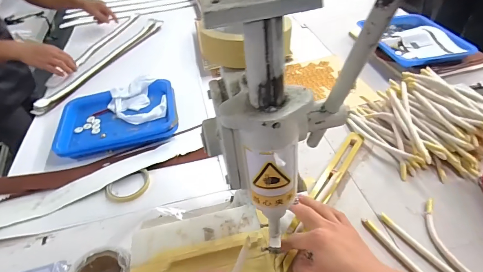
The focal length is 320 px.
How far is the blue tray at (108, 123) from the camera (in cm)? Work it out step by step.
Endpoints: (54, 138), (177, 110)
True size ≈ 32.3 cm
Size in the image = √((177 − 54)² + (138 − 110)²) = 126 px
Depth = focal length × true size / size in the image = 320 × 32.3 / 126 = 82.0 cm
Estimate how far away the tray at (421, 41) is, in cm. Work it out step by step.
Endpoints: (391, 19), (462, 59)
True size ≈ 23.9 cm
Size in the image = √((462 − 391)² + (59 − 19)²) = 81 px
Depth = focal length × true size / size in the image = 320 × 23.9 / 81 = 94.4 cm
